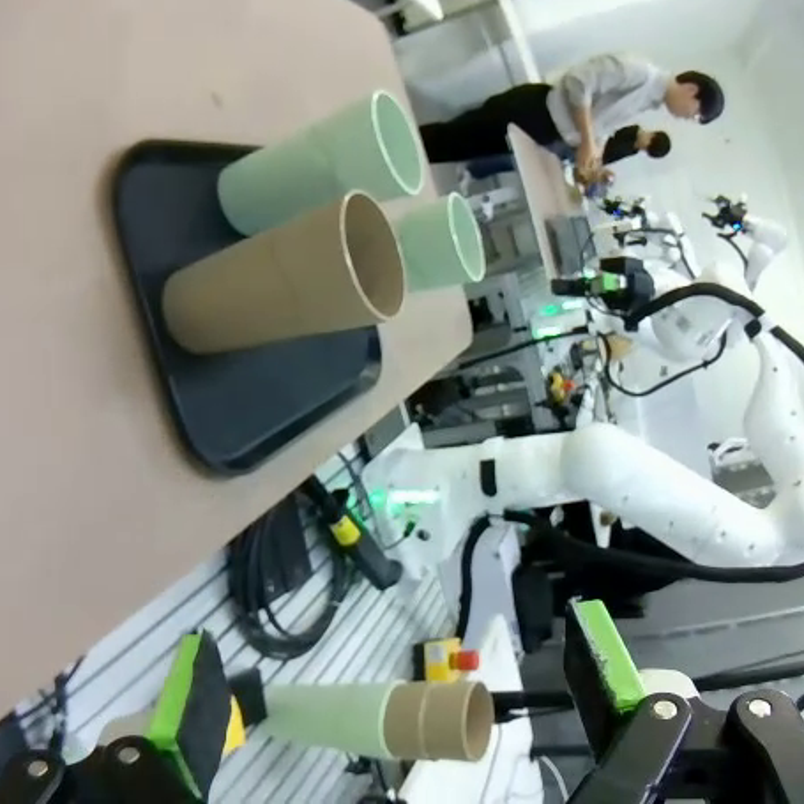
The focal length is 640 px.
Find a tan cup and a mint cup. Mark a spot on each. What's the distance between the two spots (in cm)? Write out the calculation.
Tan cup: pixel (324, 273), depth ≈ 37.4 cm
Mint cup: pixel (364, 149), depth ≈ 44.8 cm
Gap in the image plane ≈ 11.0 cm
Depth gap = 44.8 − 37.4 = 7.4 cm
Distance = √(gap in the image plane² + depth gap²) = √(11.0² + 7.4²) = 13.3 cm
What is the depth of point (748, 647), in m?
3.21
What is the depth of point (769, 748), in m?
0.07
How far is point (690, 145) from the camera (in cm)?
464.5
